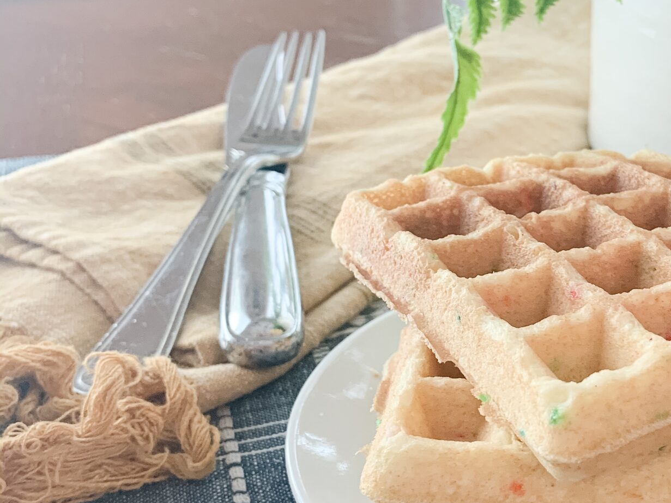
Question: What's the range from the camera to the waffle located at x=635, y=296? [centimeters] No need to be exact. Format: JSON
Answer: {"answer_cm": 32}

Question: What distance separates the silver fork located at x=207, y=224 from the camera? [centimeters] No need to be exact. Format: JSON
Answer: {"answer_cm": 44}

